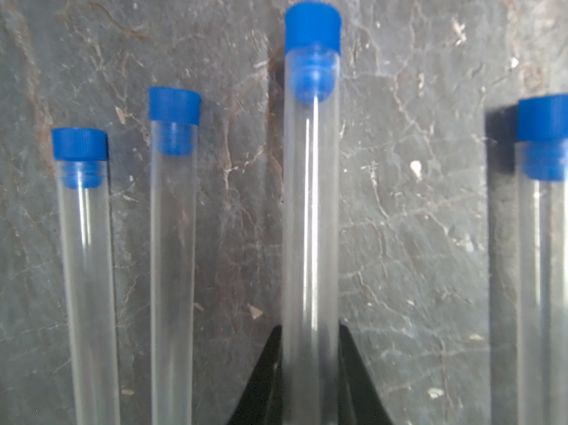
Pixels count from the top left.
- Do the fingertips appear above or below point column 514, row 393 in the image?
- In the image, the fingertips are above point column 514, row 393.
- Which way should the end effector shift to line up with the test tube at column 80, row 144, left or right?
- It's left for the test tube at column 80, row 144.
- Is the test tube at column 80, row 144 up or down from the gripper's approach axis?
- It's up in the gripper's frame.
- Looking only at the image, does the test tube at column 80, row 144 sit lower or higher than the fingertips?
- In the image, the test tube at column 80, row 144 appears higher than the fingertips.
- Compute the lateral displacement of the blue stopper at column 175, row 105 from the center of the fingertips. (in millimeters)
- That's 45 millimeters to the left.
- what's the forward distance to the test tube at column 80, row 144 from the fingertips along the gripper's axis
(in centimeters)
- About 3.3 centimeters.
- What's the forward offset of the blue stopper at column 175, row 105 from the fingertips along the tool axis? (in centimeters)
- 3.1 centimeters in the pointing direction.
